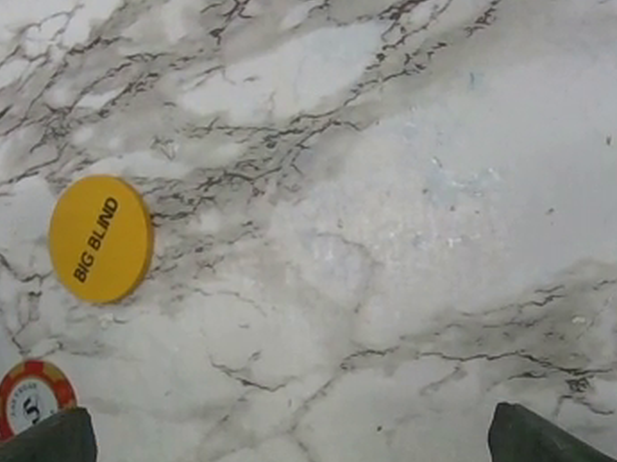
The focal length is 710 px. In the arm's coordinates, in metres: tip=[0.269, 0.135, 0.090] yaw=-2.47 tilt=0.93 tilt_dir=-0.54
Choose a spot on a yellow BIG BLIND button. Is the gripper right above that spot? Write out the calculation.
Yellow BIG BLIND button: pixel (102, 233)
Where the gripper would land: (406, 389)
Gap right in the picture ≈ -0.115 m
Gap up in the picture ≈ 0.054 m
Picture right, in the arm's axes = (cos(yaw), sin(yaw)) = (cos(-2.47), sin(-2.47)) = (-0.783, -0.622)
Picture up, in the arm's axes = (-sin(yaw), cos(yaw)) = (0.622, -0.783)
Move = gap right × picture right + gap up × picture up = -0.115 × (-0.783, -0.622) + 0.054 × (0.622, -0.783) = (0.124, 0.029) m
Goal = tip + move = (0.269, 0.135) + (0.124, 0.029) = (0.393, 0.164) m
Length of the move = √(0.124² + 0.029²) = 0.127 m
Lined up (within 0.02 m)? 0.127 ≥ 0.02, so no
